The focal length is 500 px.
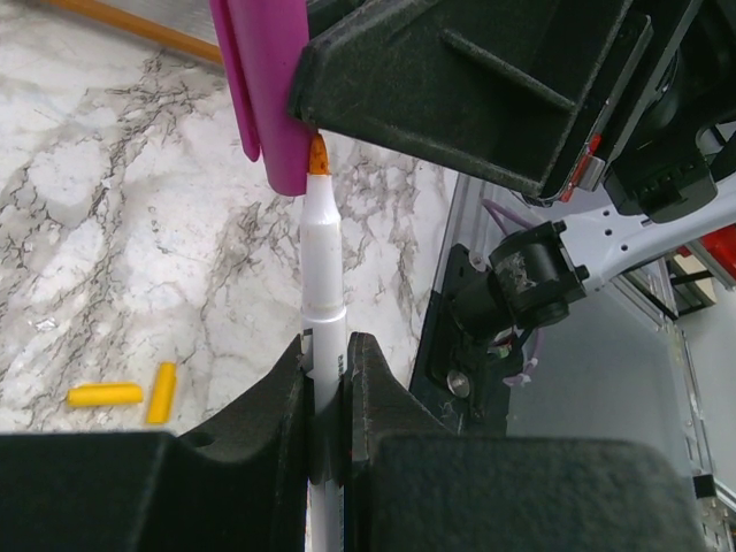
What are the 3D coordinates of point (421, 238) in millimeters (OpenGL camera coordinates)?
(62, 44, -587)

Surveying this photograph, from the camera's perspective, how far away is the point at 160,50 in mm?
470

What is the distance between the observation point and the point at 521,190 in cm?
13.0

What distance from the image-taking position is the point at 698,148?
22.9cm

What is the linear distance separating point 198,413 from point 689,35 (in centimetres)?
33.9

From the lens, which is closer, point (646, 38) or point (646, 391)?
point (646, 38)

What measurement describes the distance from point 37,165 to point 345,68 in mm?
353

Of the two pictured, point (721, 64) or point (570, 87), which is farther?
point (721, 64)

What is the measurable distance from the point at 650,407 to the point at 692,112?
0.65 m

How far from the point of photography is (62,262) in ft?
1.07

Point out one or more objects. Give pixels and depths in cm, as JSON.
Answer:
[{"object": "silver-grey pen", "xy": [323, 288], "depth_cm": 10.0}, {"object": "magenta cap", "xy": [268, 92], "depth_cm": 8.2}]

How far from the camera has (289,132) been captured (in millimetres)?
88

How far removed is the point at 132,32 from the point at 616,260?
1.546ft

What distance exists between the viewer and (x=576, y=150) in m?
0.13

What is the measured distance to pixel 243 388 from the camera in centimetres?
36.7

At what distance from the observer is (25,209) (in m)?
0.33

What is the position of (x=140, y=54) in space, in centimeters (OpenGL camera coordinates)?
(-20.8, 20.3, -45.2)

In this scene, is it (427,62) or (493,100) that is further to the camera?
(493,100)
